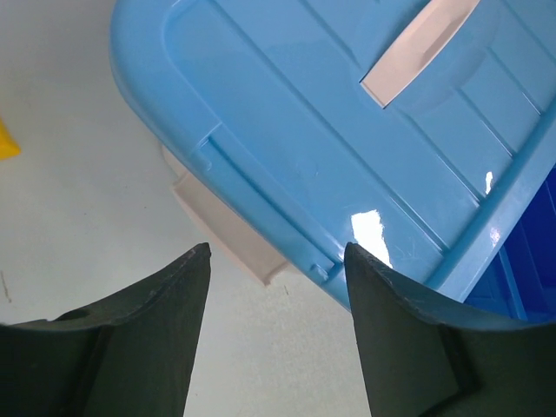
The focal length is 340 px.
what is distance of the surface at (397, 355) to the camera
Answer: Depth: 3.2 in.
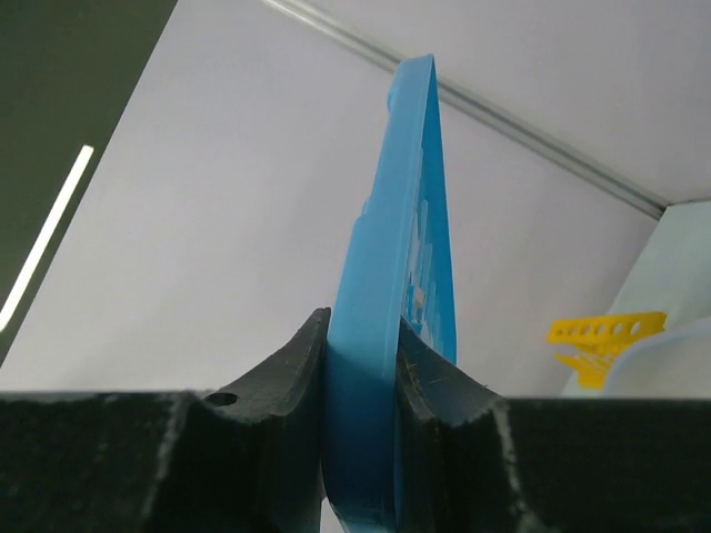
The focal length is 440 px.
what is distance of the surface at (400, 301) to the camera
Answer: Depth: 4.5 in.
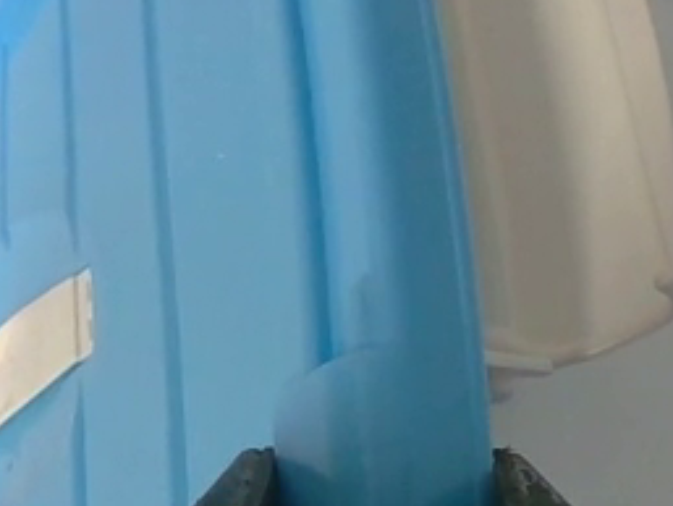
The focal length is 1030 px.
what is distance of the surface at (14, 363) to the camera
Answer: Depth: 9.4 in.
